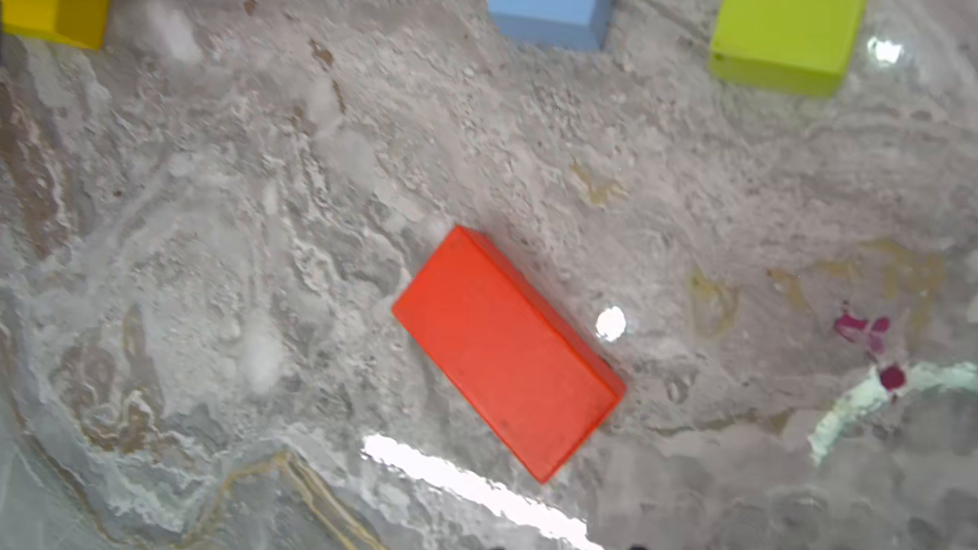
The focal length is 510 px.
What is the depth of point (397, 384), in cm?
15.5
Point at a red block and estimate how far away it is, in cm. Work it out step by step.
Location: (528, 374)
Endpoints: (424, 265), (586, 437)
Span in pixels = √((586 - 424)² + (437 - 265)²) = 236 px
True span ≈ 5.9 cm
Depth = focal length × true span / span in pixels = 510 × 5.9 / 236 = 12.8 cm
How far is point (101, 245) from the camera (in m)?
0.18
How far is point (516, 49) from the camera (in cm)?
14.6
